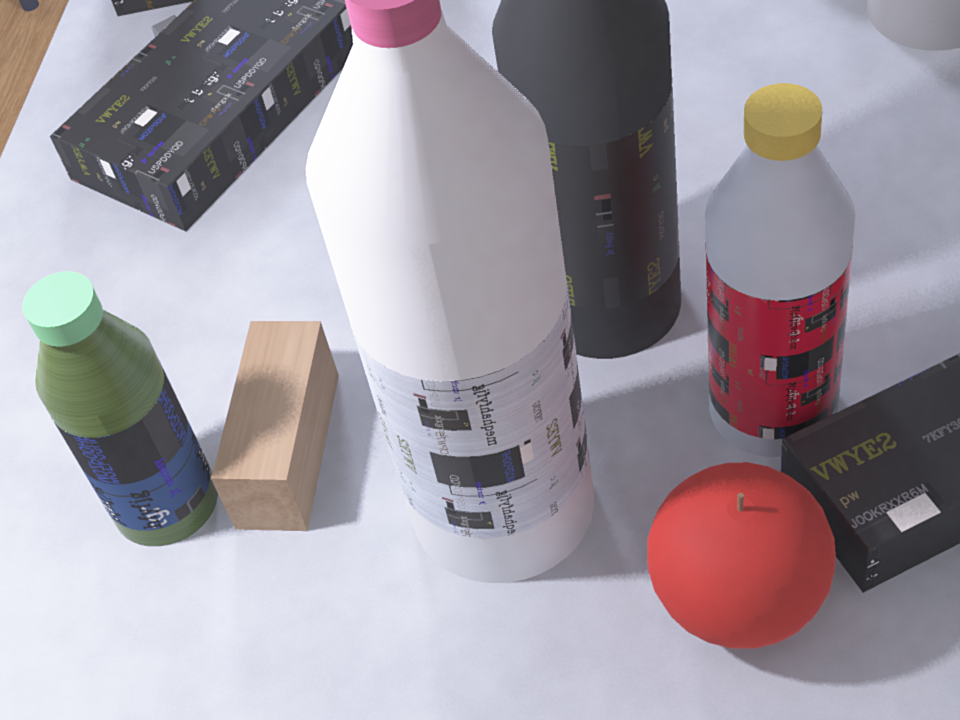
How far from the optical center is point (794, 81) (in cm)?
88.8

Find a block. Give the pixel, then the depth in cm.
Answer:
(276,426), 72.6 cm

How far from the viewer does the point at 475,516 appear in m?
0.666

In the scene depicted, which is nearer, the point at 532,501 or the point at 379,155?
the point at 379,155

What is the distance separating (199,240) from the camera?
871 mm

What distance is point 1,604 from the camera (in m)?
0.739

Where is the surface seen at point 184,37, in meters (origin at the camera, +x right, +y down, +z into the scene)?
(-0.177, -0.193, 0.925)

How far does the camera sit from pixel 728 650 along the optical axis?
675 millimetres

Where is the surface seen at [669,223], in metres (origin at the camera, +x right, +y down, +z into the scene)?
(0.090, -0.065, 0.731)

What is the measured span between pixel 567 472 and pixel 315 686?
0.149 metres

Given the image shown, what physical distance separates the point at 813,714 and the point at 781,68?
0.402 metres

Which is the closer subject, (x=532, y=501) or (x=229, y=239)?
(x=532, y=501)

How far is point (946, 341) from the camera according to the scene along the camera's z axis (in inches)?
29.99

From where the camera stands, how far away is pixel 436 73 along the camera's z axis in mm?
508

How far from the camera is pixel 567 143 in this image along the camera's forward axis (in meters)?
0.666

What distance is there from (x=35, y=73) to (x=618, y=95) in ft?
6.227

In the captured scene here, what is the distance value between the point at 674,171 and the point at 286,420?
0.707ft

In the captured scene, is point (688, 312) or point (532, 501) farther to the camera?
point (688, 312)
